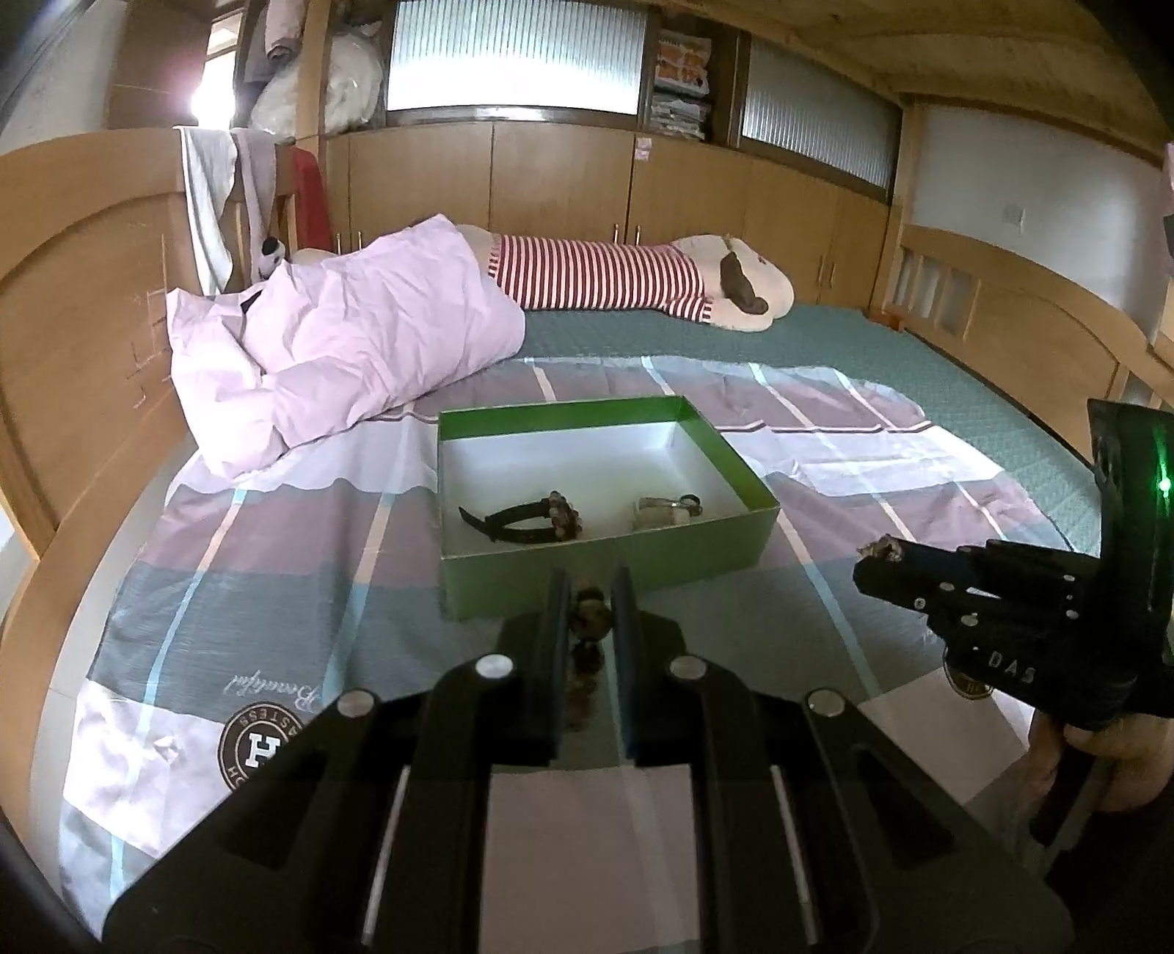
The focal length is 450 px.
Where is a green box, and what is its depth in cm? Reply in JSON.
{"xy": [609, 452], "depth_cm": 51.2}
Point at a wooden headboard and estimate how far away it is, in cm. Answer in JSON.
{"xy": [947, 306], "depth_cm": 112.4}
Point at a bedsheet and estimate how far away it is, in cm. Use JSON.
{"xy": [287, 588], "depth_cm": 31.8}
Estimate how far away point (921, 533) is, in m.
0.437
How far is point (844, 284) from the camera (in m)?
1.390
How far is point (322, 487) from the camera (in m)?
0.425
